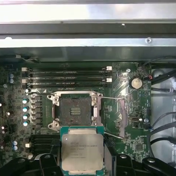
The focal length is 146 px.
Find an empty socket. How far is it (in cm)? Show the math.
Location: (75, 109)
Edge pixels: (60, 111), (91, 111)
Apparent span = 91 − 60 = 31 px
Real span ≈ 5.7 cm
Depth = focal length × real span / apparent span = 146 × 5.7 / 31 = 26.8 cm
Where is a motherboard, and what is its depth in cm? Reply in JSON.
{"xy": [12, 91], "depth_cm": 27.1}
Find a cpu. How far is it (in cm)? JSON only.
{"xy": [83, 152], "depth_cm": 14.8}
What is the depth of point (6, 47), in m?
0.119
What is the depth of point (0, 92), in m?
0.271
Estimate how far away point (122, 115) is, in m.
0.275
